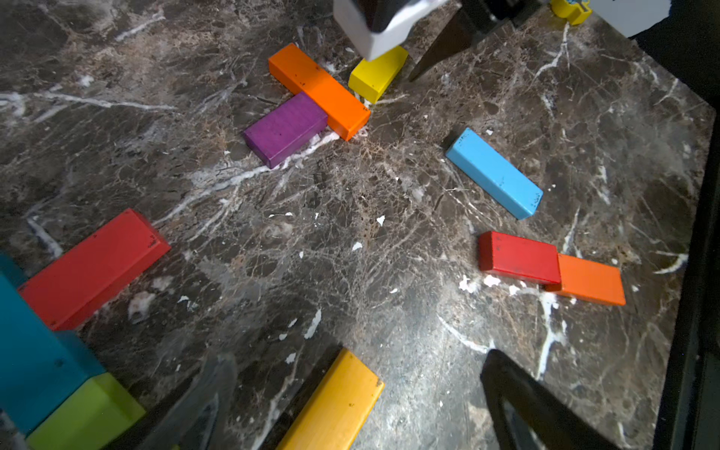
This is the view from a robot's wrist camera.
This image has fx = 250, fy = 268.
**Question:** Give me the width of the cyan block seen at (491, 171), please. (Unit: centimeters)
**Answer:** Approx. 3.2 centimeters.

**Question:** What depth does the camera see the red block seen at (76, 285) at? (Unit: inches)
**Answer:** Approx. 5.3 inches.

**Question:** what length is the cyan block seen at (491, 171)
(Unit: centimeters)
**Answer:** Approx. 8.7 centimeters.

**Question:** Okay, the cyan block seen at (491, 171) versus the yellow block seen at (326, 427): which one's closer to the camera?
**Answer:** The yellow block.

